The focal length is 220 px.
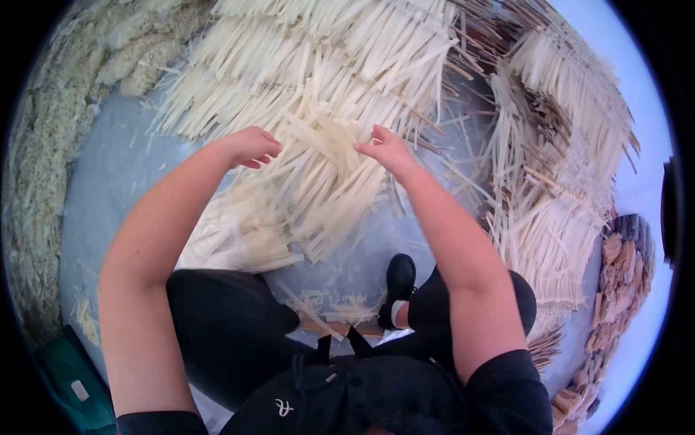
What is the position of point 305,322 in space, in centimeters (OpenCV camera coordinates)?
(-10.8, 33.9, 63.1)

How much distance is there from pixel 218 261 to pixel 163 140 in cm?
57.7

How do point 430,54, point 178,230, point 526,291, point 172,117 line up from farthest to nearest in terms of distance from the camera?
point 172,117 → point 430,54 → point 526,291 → point 178,230

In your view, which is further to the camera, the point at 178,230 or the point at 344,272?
the point at 344,272

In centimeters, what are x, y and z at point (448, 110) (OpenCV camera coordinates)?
(46.1, -44.2, 79.7)

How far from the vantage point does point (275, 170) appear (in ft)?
2.06

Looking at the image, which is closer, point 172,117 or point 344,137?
point 344,137

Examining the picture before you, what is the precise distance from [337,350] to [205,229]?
21.58 inches

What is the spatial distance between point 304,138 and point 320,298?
0.48 metres

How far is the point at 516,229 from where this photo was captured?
0.64 meters

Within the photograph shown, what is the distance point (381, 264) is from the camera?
0.69 meters

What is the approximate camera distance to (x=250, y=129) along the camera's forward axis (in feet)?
0.94

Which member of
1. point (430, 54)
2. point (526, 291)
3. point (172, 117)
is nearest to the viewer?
point (526, 291)

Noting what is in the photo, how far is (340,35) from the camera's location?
1.872ft

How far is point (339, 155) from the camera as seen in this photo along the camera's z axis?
0.60 metres

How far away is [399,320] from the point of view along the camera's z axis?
1.869ft

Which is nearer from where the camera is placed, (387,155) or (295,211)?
(387,155)

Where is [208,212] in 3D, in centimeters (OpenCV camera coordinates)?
(-36.3, -0.4, 53.6)

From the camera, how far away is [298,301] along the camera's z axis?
642 millimetres

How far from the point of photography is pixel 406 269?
65.2 centimetres

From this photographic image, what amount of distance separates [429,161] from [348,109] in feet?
1.17

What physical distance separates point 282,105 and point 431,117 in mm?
534

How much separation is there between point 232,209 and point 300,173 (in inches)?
8.71
